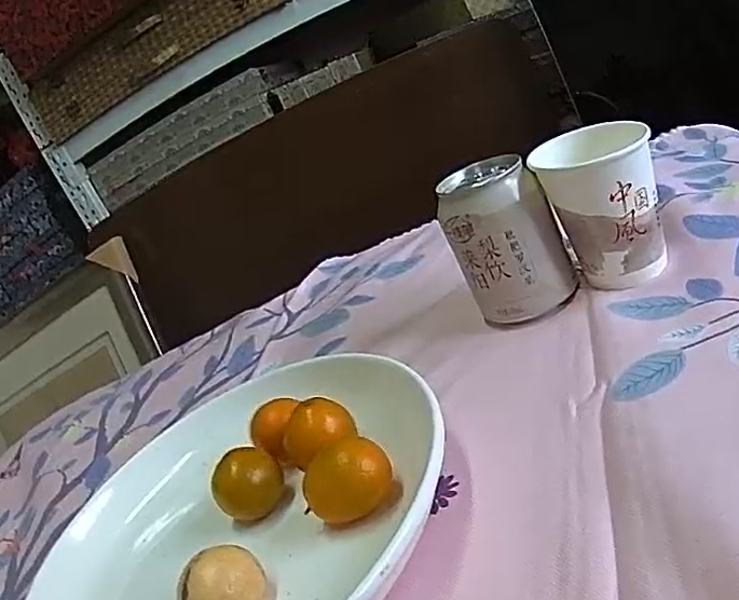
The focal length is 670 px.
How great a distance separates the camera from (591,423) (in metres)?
0.278

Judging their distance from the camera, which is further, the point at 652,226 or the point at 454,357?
the point at 454,357

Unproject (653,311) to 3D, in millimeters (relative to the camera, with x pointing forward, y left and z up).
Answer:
(327, -147, -2)

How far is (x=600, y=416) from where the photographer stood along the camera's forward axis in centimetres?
27.9

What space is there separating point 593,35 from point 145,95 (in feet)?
2.591

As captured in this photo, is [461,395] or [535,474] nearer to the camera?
[535,474]

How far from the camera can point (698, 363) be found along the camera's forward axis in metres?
0.271

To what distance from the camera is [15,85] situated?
45.96 inches

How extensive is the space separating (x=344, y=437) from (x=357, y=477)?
0.073ft

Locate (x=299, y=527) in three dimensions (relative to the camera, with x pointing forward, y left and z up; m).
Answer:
(0.306, 0.035, -0.108)

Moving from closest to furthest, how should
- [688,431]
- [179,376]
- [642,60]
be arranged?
1. [688,431]
2. [179,376]
3. [642,60]

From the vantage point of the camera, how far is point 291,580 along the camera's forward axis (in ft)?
0.896

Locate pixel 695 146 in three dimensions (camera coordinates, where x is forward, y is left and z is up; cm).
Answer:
(50.4, -26.5, 14.2)

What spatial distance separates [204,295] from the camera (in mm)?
1261

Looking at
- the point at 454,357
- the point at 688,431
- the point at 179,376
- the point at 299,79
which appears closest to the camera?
the point at 688,431

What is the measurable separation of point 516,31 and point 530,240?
0.822m

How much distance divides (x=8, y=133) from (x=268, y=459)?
158.4 cm

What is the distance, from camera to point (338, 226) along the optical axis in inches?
47.13

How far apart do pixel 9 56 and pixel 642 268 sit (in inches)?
46.46

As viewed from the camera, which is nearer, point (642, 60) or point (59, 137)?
point (642, 60)

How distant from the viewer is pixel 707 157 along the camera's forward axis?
471 mm

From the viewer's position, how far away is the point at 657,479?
0.226 m

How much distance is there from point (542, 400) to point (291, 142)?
0.948 metres
